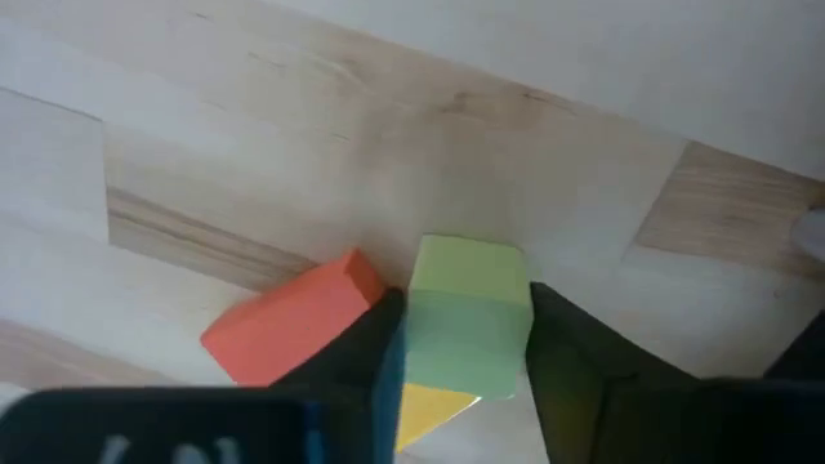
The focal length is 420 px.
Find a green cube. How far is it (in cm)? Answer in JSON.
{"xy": [468, 307], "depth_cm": 9.2}
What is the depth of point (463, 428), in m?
0.15
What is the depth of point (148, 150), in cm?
12.2
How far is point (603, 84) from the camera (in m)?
0.10
